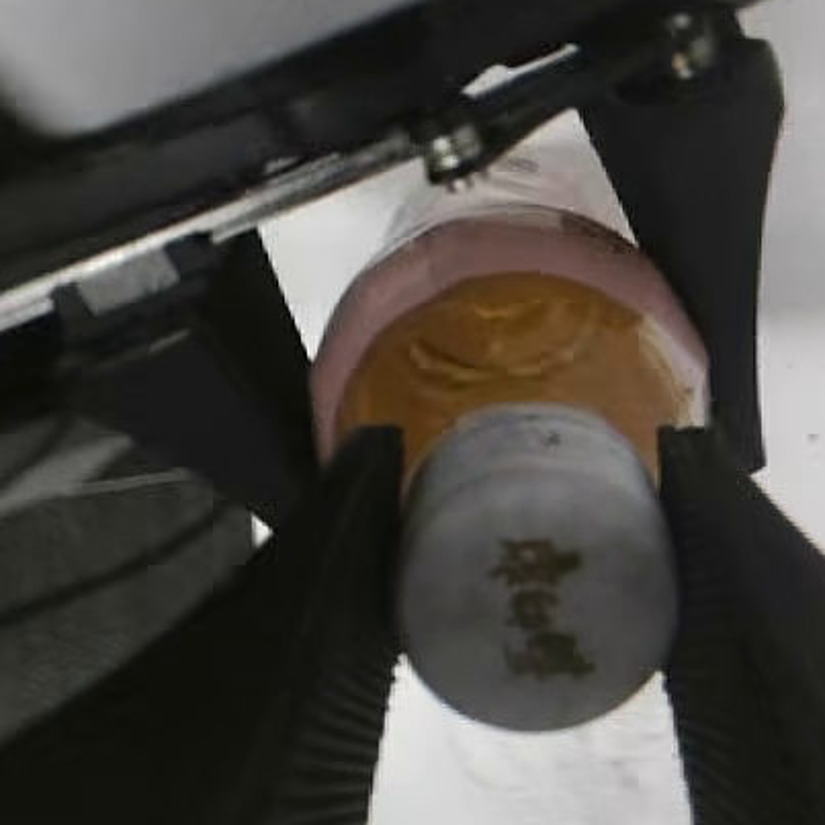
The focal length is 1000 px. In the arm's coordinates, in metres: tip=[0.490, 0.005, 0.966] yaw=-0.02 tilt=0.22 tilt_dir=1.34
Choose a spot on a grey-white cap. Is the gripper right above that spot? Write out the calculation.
Grey-white cap: pixel (539, 568)
Spot straight below the gripper: (536, 508)
Offset right in the image ≈ -0.001 m
Offset up in the image ≈ 0.003 m
Image right, in the arm's axes = (cos(yaw), sin(yaw)) = (cos(-0.02), sin(-0.02)) = (1.000, -0.020)
Image up, in the arm's axes = (-sin(yaw), cos(yaw)) = (0.020, 1.000)
Move = offset right · image right + offset up · image up = -0.001 · (1.000, -0.020) + 0.003 · (0.020, 1.000) = (-0.001, 0.003) m
New position = tip + move = (0.490, 0.005) + (-0.001, 0.003) = (0.489, 0.008) m
Distance to move = √((-0.001)² + 0.003²) = 0.003 m
Lined up (within 0.02 m)? 0.003 < 0.02, so yes
